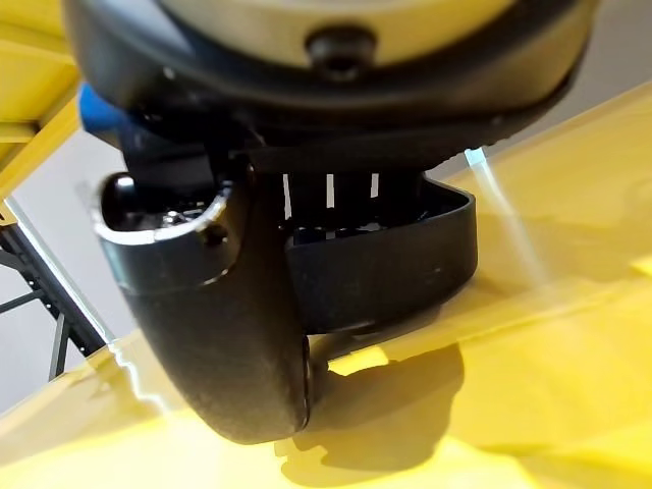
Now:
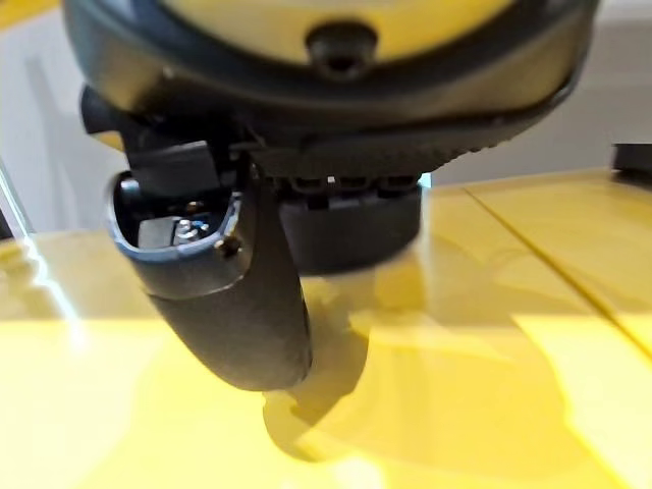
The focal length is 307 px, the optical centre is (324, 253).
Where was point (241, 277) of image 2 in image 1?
on the gripper
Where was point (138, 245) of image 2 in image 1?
on the gripper
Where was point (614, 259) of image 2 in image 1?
out of view
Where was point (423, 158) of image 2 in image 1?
on the gripper
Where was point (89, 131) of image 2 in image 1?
on the gripper
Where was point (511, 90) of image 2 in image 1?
on the gripper
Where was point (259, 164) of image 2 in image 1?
on the gripper
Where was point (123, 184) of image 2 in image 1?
on the gripper
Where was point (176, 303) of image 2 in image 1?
on the gripper
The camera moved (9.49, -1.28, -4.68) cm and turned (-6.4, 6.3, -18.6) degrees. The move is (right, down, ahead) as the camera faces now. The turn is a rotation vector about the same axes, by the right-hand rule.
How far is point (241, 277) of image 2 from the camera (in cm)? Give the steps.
Same point in image 1: it moves with the camera, so can't triangulate
Estimated depth ≈ 5.3 cm
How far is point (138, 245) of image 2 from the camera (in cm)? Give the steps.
Same point in image 1: it moves with the camera, so can't triangulate
Estimated depth ≈ 5.1 cm
